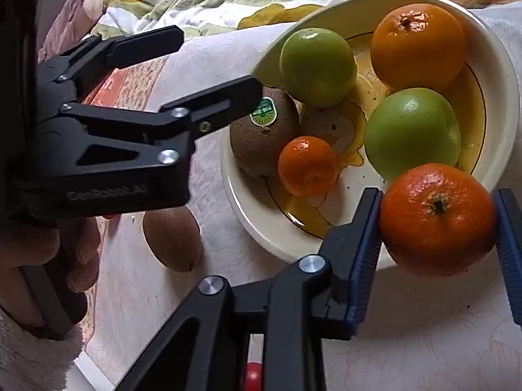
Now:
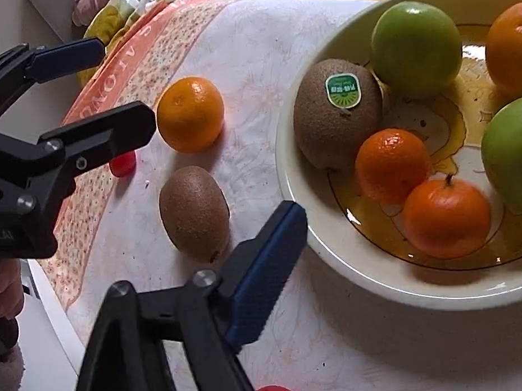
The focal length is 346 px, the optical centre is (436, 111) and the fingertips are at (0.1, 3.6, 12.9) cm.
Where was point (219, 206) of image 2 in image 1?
[190, 224]
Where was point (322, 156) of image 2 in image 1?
[255, 167]
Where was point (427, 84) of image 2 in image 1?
[327, 95]
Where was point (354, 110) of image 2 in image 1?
[272, 126]
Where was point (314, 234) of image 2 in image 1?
[258, 231]
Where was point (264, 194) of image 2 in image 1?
[223, 208]
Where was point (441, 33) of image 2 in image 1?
[331, 51]
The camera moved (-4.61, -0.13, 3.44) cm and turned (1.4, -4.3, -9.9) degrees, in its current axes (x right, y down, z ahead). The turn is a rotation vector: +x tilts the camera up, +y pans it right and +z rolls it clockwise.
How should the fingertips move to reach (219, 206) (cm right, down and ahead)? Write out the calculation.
Match in image 1: (190, 224)
Lens distortion: too large to triangulate
Estimated depth ≈ 16.8 cm
Right of the camera ≈ -12.7 cm
Down from the camera ≈ 5.6 cm
Offset = (right, down, depth) − fingertips = (-12.7, 5.6, 16.8) − (0.1, 3.6, 12.9) = (-12.8, 2.0, 3.9) cm
Between the fingers? no
